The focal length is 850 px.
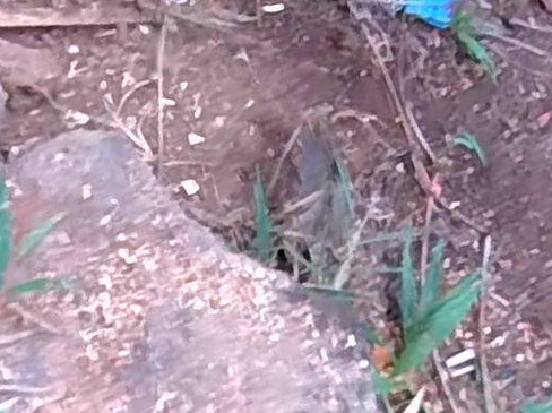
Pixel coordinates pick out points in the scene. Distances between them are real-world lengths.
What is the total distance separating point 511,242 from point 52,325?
18.34 inches

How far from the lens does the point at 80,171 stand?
0.55 meters

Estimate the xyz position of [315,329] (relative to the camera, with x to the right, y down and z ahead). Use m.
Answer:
(0.025, 0.077, 0.533)

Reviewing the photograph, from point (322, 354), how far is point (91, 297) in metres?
0.14

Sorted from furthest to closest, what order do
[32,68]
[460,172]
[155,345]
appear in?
1. [460,172]
2. [32,68]
3. [155,345]

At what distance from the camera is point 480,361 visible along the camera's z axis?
740 millimetres

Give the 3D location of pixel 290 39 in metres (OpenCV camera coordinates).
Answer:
(0.014, -0.163, 0.820)

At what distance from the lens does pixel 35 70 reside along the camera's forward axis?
0.64 meters

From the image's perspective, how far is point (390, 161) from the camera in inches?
31.07

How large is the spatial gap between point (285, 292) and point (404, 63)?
0.41 metres

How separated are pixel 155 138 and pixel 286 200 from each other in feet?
0.39

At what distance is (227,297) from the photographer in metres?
0.53

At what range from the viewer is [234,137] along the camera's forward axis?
0.70 meters

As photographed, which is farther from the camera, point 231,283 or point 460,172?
point 460,172

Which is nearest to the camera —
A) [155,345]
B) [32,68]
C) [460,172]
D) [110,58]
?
[155,345]

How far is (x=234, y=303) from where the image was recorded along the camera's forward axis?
52.4 centimetres

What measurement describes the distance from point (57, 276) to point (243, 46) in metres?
0.33

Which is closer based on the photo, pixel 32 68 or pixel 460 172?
pixel 32 68

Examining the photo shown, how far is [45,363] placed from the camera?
0.50 meters

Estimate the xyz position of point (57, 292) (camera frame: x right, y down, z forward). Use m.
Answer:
(-0.131, 0.051, 0.513)

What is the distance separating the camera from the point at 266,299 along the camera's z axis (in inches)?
20.89

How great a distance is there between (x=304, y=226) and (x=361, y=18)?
27.7 cm
